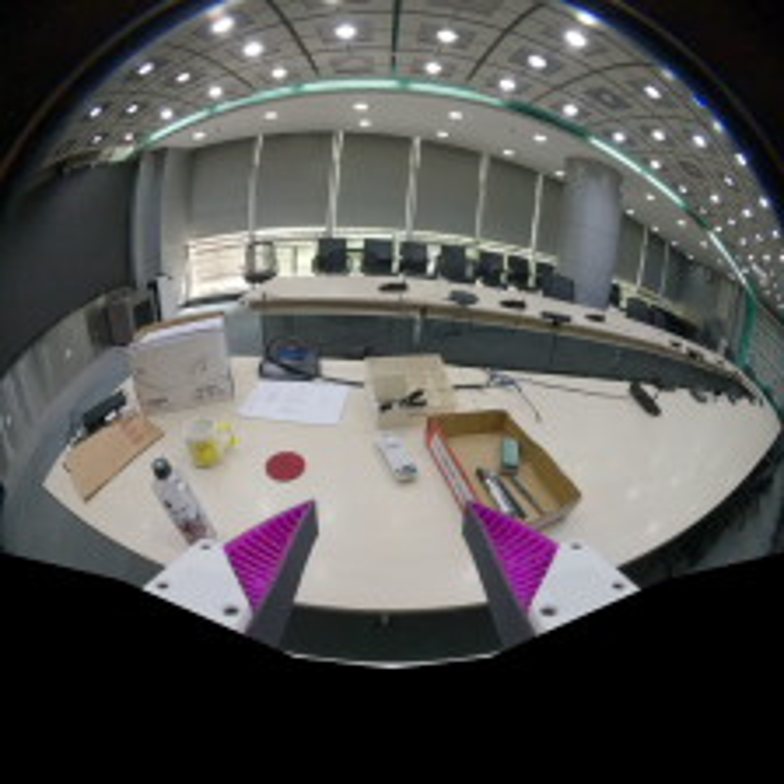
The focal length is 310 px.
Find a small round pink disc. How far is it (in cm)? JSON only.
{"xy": [285, 467], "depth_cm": 62.4}
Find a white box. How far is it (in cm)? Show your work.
Location: (386, 379)
Endpoints: (370, 394), (446, 382)
Apparent size = sqrt((446 - 370)^2 + (394 - 382)^2) = 77 px
Physical size ≈ 21.7 cm
Depth = focal length * physical size / apparent size = 310 * 21.7 / 77 = 87.4 cm
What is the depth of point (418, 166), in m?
4.250
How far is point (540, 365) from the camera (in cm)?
232.4
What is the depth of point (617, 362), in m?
2.443
